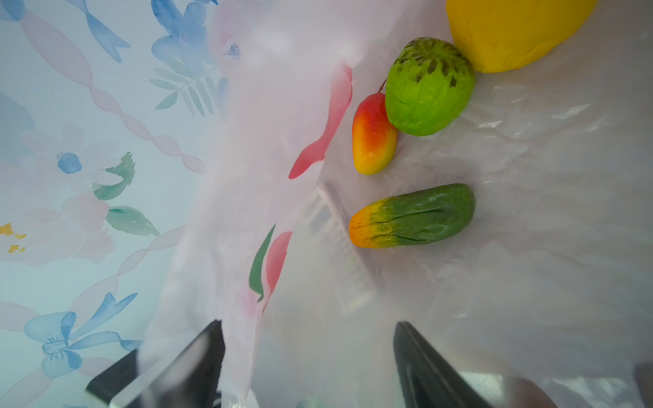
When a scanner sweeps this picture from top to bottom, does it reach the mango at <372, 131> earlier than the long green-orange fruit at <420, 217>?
Yes
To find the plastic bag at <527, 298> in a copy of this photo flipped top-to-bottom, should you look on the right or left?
Right
